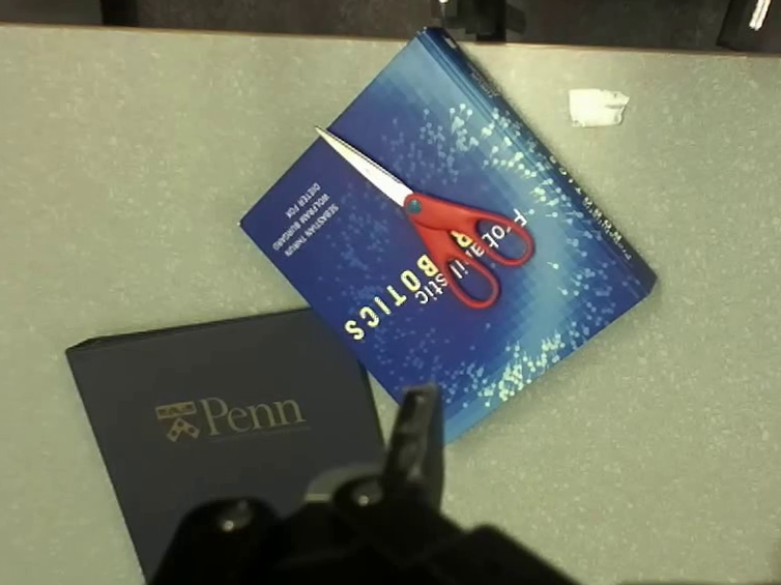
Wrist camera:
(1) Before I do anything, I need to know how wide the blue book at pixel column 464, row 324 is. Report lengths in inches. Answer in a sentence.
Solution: Edge to edge, the blue book at pixel column 464, row 324 spans 9.3 inches.
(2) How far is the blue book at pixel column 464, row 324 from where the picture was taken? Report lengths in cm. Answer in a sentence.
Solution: The estimated depth of the blue book at pixel column 464, row 324 from the camera is 56.4 centimetres.
